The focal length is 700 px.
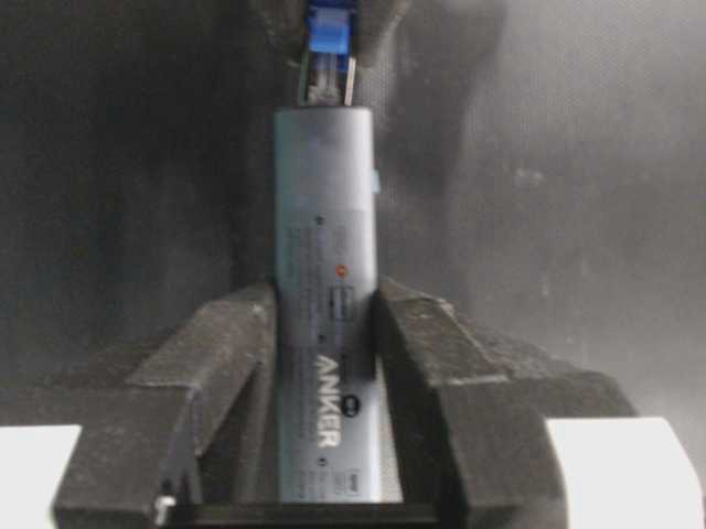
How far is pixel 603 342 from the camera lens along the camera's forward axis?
169 millimetres

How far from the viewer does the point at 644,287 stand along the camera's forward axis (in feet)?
0.560

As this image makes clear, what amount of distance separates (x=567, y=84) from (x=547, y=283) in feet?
0.160

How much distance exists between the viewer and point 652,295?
0.561 feet

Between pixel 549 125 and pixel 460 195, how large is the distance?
2.8cm

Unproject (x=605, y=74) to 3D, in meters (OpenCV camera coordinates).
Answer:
(0.064, -0.045, 0.170)

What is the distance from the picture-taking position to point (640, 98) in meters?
0.171

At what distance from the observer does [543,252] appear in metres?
0.169

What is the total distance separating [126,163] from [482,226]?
8.4cm

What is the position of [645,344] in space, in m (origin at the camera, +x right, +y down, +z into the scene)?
(0.074, 0.021, 0.171)

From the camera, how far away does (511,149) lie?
0.169 m

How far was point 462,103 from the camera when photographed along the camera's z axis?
168 mm

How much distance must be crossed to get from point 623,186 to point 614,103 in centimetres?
2.1

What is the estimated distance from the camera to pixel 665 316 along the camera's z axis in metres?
0.171

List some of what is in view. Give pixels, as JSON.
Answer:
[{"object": "hub", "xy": [327, 320]}]
